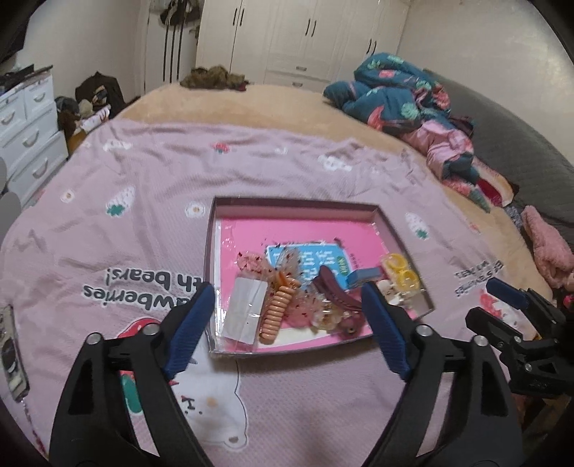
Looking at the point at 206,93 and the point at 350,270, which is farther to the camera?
the point at 206,93

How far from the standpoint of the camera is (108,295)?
20.4 centimetres

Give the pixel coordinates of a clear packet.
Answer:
(244,311)

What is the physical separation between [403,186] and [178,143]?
0.59m

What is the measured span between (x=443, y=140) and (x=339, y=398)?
105.6 centimetres

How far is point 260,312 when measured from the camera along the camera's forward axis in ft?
0.71

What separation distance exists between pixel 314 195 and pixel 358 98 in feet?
3.20

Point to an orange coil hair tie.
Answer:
(276, 311)

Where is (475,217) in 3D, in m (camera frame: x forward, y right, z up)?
(0.605, 0.713, 0.045)

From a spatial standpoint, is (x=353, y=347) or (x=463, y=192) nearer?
(x=353, y=347)

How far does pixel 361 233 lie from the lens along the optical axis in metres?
0.39

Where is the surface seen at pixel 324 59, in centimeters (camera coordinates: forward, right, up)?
(198.0, 43.6, 196.6)

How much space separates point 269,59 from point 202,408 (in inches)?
106.34

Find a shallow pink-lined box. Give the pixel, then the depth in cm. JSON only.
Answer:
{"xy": [287, 212], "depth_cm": 36.7}

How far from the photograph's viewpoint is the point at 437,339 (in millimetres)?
60

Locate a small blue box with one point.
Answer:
[364, 277]

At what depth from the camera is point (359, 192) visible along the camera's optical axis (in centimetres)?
47.4

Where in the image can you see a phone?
(10, 354)

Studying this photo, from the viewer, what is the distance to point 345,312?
240 millimetres

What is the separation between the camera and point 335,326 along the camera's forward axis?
0.798 feet

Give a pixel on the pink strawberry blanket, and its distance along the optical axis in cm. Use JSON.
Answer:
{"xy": [143, 216], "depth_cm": 29.5}

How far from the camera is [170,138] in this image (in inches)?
18.85

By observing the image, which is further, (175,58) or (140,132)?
(175,58)
